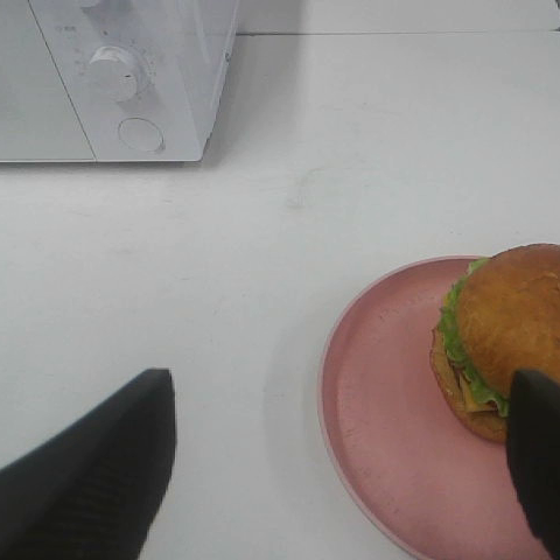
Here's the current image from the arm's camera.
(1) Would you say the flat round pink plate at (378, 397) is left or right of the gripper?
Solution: right
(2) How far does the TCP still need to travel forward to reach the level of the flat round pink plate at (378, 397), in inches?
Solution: 8.8
